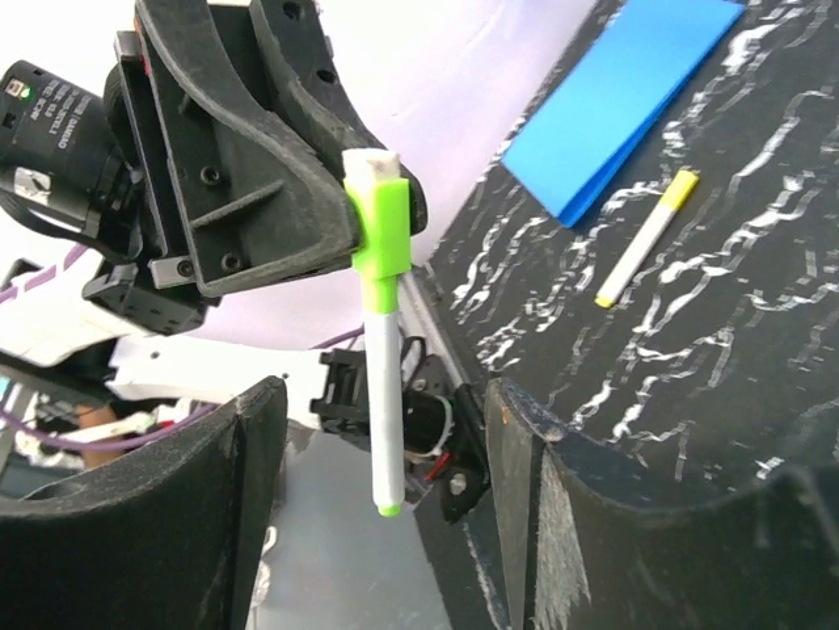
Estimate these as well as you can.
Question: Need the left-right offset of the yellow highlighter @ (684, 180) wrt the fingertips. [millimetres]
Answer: Right 223 millimetres.

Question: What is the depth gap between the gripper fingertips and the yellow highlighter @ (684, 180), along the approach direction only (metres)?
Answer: Around 0.282 metres.

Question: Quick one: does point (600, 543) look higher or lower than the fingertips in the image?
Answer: Lower.

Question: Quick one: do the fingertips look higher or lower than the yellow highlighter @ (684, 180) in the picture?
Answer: Lower.

